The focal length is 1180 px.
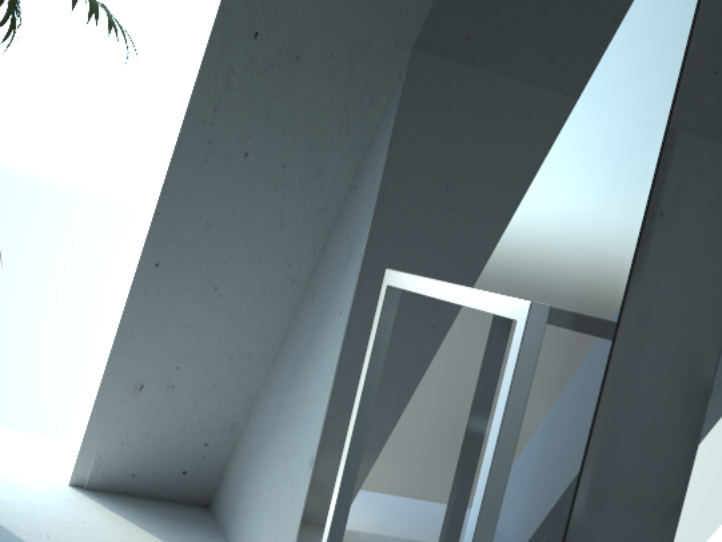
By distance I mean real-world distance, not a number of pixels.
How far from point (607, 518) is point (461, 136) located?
120 cm

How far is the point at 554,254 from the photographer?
1805 mm

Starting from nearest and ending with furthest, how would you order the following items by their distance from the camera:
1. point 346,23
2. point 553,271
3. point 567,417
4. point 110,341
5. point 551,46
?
point 567,417 < point 553,271 < point 551,46 < point 346,23 < point 110,341

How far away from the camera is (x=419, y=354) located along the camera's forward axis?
2254 millimetres

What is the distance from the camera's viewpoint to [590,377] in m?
1.61

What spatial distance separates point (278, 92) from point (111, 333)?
37.1 inches

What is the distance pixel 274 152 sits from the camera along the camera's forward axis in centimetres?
289

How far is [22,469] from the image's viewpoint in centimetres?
362

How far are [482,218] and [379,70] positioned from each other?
78cm

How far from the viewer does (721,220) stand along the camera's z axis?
301cm

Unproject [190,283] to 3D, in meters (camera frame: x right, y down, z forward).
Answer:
(-0.45, 0.03, 3.13)

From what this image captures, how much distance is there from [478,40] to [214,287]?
113 cm

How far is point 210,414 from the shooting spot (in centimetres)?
345

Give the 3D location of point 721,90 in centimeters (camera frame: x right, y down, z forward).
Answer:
(88, -44, 289)

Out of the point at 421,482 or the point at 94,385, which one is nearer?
the point at 421,482

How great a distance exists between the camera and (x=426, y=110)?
2.54 m

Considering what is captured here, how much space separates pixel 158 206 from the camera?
2.97 m

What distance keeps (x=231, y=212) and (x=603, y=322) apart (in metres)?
1.55

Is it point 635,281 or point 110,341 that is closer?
point 635,281

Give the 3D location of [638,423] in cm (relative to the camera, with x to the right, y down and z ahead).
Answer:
(71, 39, 299)

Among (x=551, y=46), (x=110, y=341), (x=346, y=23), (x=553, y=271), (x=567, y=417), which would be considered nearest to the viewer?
(x=567, y=417)

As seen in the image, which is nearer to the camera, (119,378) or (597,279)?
(597,279)

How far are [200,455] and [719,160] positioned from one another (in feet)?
5.65
